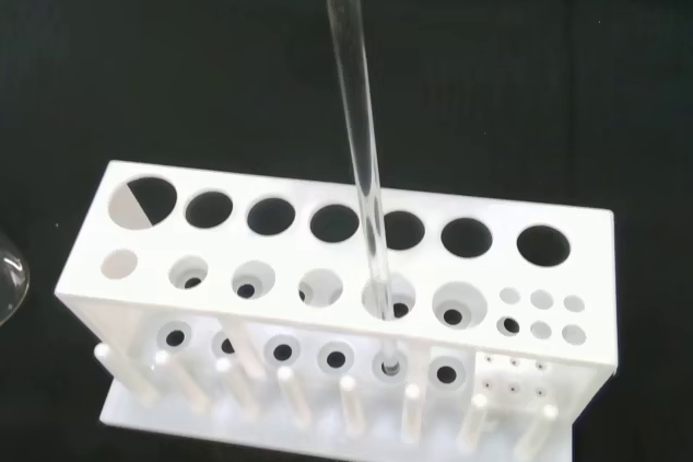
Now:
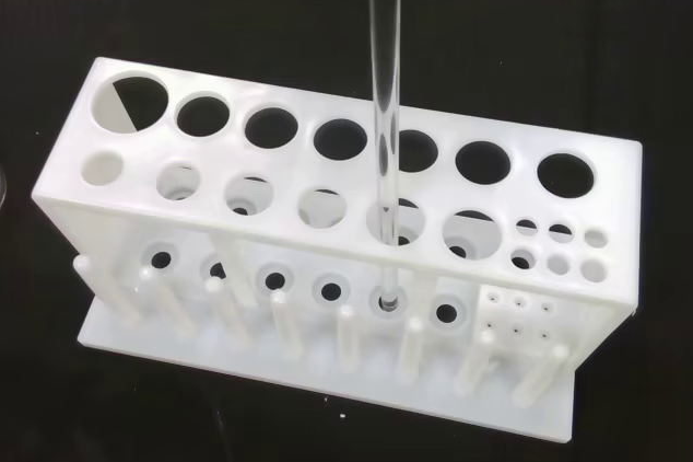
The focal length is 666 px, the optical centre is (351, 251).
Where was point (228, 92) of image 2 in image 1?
[231, 186]
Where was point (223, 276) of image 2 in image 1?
[232, 351]
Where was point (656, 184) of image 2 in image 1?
[637, 239]
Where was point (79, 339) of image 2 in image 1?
[101, 419]
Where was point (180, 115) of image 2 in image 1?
[189, 209]
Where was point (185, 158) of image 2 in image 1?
[194, 248]
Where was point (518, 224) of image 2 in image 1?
[502, 294]
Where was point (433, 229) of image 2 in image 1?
[424, 302]
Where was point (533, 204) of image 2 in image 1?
[514, 273]
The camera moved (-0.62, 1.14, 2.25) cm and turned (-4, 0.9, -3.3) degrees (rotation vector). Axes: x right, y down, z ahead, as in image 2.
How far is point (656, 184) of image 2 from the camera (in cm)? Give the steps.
In image 1: (637, 239)
Lens distortion: small
Without the rotation = (637, 239) rotated by (4, -0.9, 3.3) degrees = (627, 209)
Shift in x = 627 - 656 = -29 px
Pixels from centre = 627 - 351 = 276 px
Depth = (focal length * move right - pixels from centre * move ahead) / shift = (666 * (-0.62) - 276 * 2.25) / (-29) = (-412.92 - 621) / (-29) = -1033.92 / (-29) = 35.7 cm
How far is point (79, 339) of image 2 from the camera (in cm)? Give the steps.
In image 1: (101, 419)
Lens distortion: small
Without the rotation = (101, 419) rotated by (4, -0.9, 3.3) degrees = (85, 356)
Shift in y = 356 - 339 = 17 px
Pixels from centre = 356 - 251 = 105 px
Depth = (focal length * move down - pixels from centre * move ahead) / shift = (666 * 1.14 - 105 * 2.25) / 17 = (759.24 - 236.25) / 17 = 522.99 / 17 = 30.8 cm
